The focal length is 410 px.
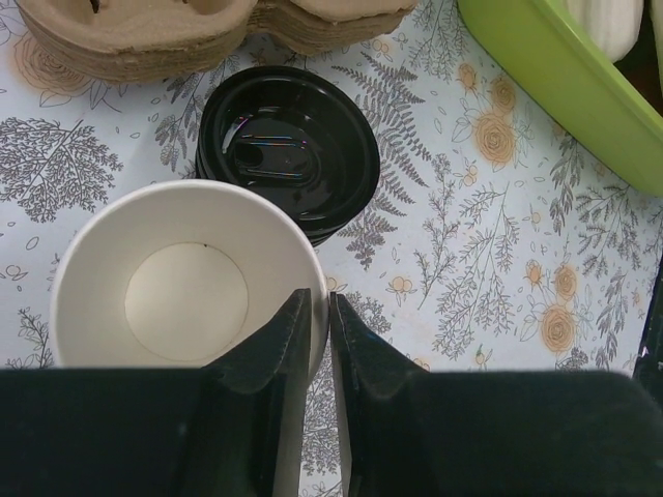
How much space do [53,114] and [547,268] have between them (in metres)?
0.38

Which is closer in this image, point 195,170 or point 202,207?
point 202,207

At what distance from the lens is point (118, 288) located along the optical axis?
15.9 cm

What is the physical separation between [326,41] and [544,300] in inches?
10.74

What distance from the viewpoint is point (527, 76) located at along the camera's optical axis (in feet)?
1.08

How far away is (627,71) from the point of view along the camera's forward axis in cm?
32.4

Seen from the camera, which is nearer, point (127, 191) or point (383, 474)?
point (383, 474)

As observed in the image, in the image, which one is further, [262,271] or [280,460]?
[262,271]

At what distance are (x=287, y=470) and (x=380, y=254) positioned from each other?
0.710 ft

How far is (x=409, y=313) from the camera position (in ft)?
0.97

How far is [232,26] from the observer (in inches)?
7.48

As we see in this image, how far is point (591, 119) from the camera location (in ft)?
1.08

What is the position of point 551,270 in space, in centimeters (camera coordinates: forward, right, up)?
(35.1, 19.9, -1.6)

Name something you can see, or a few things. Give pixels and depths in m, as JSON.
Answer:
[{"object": "paper cup", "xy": [188, 289], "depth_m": 0.182}, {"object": "pulp carrier", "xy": [135, 31], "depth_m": 0.174}, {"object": "black lids", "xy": [288, 139], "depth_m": 0.214}]

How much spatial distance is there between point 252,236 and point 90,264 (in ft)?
0.20

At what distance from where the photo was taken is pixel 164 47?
0.589 ft

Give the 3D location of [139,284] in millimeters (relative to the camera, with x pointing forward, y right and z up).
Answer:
(170, -77, -13)

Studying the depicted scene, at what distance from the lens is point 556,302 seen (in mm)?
350
